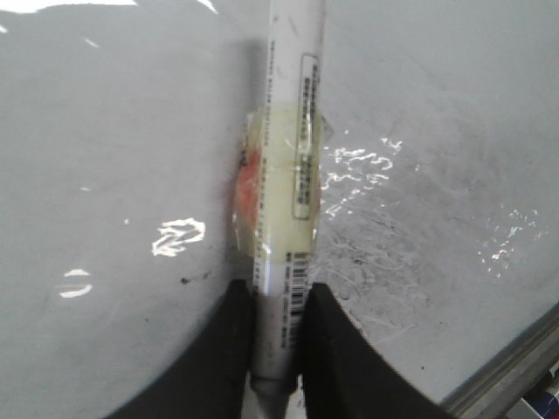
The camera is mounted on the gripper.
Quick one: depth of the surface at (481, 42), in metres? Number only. 0.210
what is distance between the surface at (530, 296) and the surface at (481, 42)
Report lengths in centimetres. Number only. 12.5
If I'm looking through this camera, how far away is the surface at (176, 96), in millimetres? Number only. 130
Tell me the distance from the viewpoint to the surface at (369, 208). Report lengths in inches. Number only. 6.5
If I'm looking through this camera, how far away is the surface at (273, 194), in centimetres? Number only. 10.3
